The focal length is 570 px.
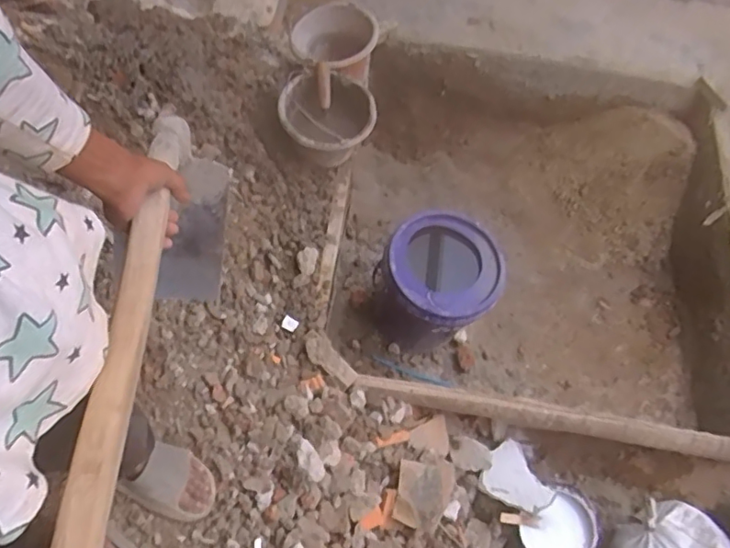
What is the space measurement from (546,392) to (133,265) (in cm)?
137.2

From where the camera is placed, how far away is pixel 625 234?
1894 millimetres

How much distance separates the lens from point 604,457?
1570 millimetres

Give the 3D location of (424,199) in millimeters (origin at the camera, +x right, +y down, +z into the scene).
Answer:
(203, -255, 1980)

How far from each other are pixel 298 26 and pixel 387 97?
393mm

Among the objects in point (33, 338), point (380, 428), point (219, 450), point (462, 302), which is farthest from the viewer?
point (462, 302)

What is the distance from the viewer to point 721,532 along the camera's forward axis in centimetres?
132.3

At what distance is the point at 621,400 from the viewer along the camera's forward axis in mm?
1684

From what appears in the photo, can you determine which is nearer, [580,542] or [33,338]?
[33,338]

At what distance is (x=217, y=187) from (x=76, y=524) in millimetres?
542

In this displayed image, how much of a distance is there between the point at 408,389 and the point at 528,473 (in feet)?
1.165

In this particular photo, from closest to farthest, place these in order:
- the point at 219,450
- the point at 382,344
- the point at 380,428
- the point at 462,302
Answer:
the point at 219,450 < the point at 380,428 < the point at 462,302 < the point at 382,344

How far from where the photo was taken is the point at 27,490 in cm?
38.0

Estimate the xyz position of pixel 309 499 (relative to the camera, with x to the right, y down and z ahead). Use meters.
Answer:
(-0.108, 0.438, 1.095)

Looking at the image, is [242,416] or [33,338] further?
[242,416]

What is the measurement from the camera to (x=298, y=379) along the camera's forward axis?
1.263 m

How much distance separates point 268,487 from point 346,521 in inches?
7.15

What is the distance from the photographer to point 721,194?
1658mm

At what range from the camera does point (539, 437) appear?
1593 mm

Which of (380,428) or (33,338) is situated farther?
(380,428)

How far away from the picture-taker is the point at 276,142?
1.497 meters

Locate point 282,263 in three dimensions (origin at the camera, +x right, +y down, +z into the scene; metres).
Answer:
(-0.205, -0.026, 1.385)

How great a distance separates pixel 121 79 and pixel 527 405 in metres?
1.179
